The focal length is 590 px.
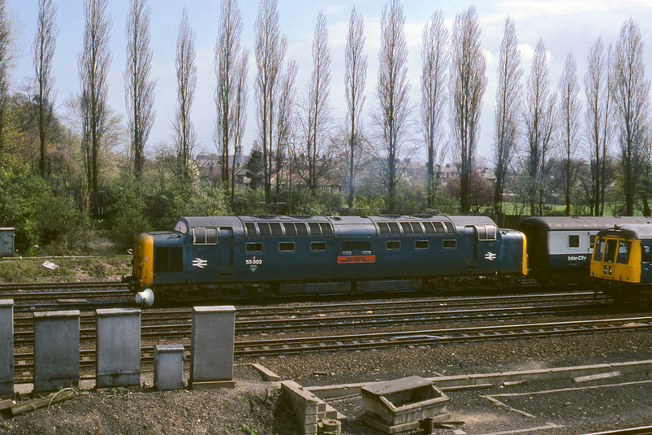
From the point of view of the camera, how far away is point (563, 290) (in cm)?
2691

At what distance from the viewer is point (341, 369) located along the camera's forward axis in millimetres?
13467

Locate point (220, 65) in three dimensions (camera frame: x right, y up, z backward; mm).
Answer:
(-7740, 11130, -43034)

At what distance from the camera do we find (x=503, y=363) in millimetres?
14401

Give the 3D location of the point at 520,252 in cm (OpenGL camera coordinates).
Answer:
(842, -152, -2555)

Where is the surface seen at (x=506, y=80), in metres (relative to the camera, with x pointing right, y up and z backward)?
(14.43, 10.92, -47.20)

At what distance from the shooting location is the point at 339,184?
51094 millimetres

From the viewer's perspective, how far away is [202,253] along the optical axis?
2050 centimetres

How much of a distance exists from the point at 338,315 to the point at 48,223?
20.6m

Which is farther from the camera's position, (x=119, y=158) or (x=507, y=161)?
(x=119, y=158)

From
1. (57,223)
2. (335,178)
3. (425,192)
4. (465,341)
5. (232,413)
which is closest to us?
(232,413)

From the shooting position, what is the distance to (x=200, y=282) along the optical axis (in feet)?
67.6

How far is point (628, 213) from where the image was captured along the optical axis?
4754cm

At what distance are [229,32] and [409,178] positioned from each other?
80.6ft

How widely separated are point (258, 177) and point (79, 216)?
73.8ft

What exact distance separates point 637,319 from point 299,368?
1240 cm

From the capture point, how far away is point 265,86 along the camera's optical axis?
4202cm

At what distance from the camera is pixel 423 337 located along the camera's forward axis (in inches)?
657

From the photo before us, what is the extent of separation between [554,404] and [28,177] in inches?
1318

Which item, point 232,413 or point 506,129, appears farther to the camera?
point 506,129

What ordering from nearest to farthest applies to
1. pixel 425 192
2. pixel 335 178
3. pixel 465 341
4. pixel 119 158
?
pixel 465 341 → pixel 425 192 → pixel 335 178 → pixel 119 158

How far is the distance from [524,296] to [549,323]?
5677mm

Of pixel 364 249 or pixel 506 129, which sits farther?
pixel 506 129
